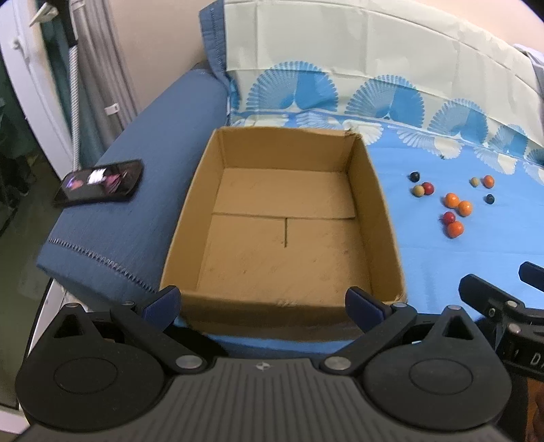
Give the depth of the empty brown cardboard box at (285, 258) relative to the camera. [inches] Around 15.7 inches
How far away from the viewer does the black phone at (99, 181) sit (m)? Around 0.313 meters
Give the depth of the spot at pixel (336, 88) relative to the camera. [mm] Around 628 millimeters
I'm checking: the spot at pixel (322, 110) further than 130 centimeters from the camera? No
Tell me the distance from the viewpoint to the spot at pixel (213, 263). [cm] Around 39.5 centimeters
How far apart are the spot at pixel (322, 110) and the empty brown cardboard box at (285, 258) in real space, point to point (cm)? Around 50.7 centimeters
